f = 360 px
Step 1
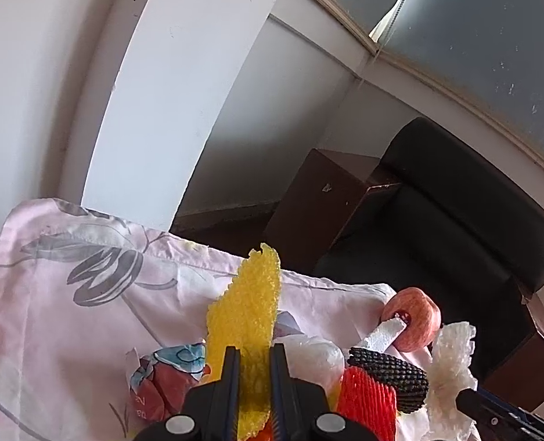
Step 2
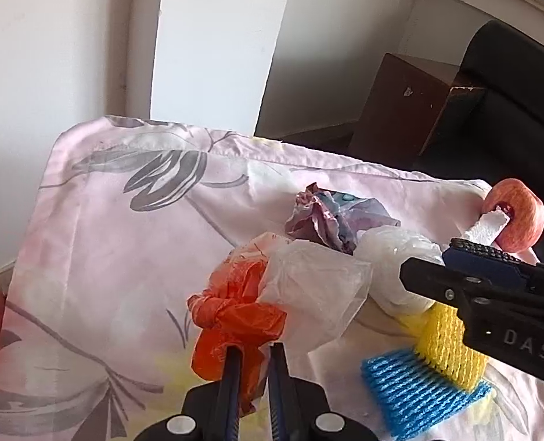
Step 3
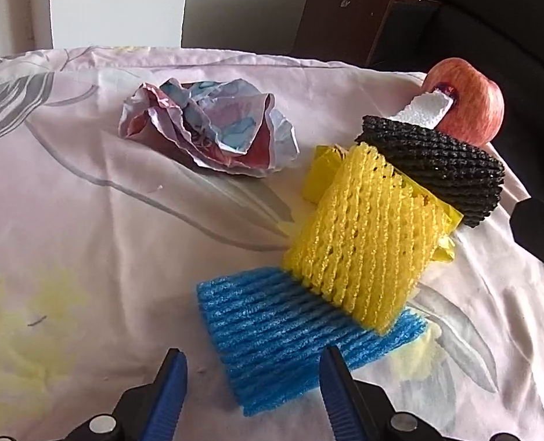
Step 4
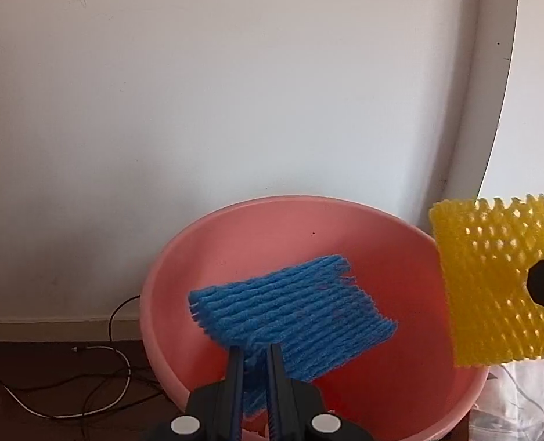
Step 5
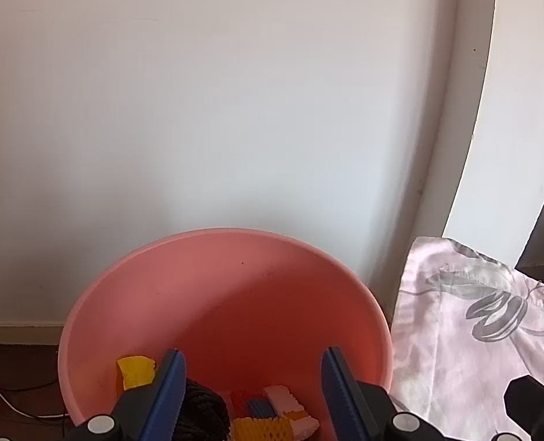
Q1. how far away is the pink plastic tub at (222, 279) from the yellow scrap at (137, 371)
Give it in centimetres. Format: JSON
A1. {"estimate_cm": 11.4}

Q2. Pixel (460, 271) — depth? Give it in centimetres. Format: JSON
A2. {"estimate_cm": 33.1}

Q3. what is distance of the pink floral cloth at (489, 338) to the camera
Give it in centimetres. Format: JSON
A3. {"estimate_cm": 26.9}

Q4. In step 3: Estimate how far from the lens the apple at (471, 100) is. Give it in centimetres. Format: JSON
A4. {"estimate_cm": 25.2}

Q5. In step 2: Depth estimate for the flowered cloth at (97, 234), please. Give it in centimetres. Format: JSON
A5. {"estimate_cm": 22.5}

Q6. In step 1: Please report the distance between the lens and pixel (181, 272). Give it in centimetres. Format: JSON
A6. {"estimate_cm": 33.5}

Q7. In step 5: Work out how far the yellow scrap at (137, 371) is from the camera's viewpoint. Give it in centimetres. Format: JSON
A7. {"estimate_cm": 26.7}

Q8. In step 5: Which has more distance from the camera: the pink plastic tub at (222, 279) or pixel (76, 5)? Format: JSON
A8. {"estimate": "pixel (76, 5)"}

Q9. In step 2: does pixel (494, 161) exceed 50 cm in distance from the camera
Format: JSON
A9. {"estimate": true}

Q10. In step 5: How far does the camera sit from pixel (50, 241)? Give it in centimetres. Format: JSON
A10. {"estimate_cm": 62.8}

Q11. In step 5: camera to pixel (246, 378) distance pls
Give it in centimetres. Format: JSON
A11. {"estimate_cm": 37.0}

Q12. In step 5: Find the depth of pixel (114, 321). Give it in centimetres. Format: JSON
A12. {"estimate_cm": 26.3}

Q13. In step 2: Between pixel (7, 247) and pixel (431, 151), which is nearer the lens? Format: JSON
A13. {"estimate": "pixel (7, 247)"}

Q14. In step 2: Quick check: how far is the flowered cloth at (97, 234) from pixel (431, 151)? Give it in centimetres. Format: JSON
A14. {"estimate_cm": 84.9}

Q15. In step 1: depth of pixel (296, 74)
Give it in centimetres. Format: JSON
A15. {"estimate_cm": 125.5}

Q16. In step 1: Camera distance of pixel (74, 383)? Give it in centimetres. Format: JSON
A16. {"estimate_cm": 19.4}

